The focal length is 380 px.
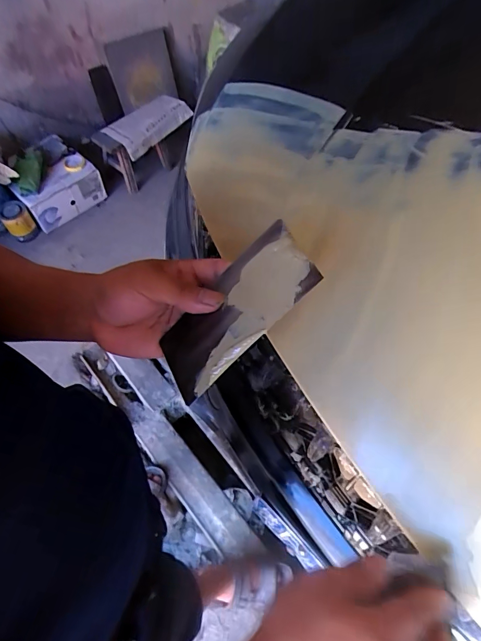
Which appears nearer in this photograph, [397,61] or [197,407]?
[397,61]

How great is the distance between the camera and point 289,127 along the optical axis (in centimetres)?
45.3

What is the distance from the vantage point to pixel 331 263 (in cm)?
36.9

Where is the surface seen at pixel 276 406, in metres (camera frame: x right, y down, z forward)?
(0.050, 0.119, 0.528)

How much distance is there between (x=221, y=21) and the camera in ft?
4.34

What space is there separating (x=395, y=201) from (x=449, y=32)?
26.6 centimetres

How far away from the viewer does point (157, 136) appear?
5.058 ft

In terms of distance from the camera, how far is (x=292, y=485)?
0.63 meters

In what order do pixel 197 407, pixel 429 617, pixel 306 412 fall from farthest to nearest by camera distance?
1. pixel 197 407
2. pixel 306 412
3. pixel 429 617

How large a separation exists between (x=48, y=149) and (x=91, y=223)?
33.5cm

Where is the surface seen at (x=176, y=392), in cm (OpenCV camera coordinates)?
(-21.8, 24.9, 130.6)

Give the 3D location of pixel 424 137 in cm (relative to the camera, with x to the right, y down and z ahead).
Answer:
(19.8, -19.6, 40.7)

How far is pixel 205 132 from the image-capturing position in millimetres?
506

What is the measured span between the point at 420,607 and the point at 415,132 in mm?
432

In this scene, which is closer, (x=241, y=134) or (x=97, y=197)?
(x=241, y=134)

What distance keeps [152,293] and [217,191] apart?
238 mm

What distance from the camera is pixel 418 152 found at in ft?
1.32

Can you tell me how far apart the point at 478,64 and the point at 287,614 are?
69.4cm

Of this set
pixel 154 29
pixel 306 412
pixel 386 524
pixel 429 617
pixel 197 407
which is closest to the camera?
pixel 429 617

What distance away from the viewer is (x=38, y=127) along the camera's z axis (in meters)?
1.57

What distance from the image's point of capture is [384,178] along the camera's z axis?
40.0cm

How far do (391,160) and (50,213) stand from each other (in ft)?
4.99

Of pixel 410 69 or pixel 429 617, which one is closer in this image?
pixel 429 617
